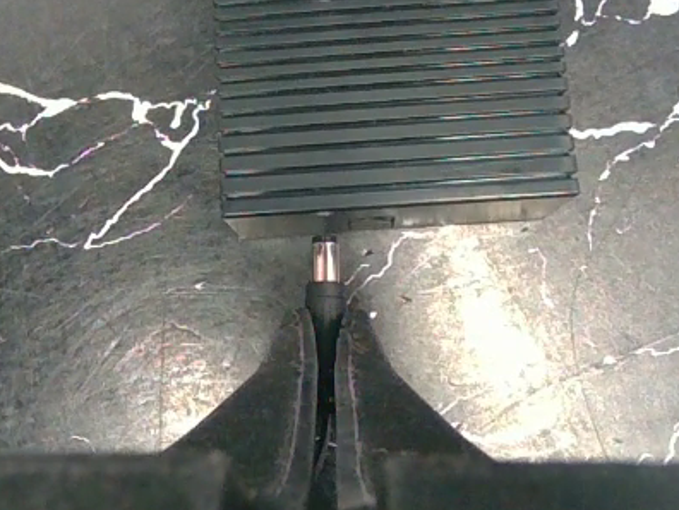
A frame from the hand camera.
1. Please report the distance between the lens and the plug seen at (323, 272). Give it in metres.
0.146
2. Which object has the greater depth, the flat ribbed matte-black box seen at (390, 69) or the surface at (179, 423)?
surface at (179, 423)
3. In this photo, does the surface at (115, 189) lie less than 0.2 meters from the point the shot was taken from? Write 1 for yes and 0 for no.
1
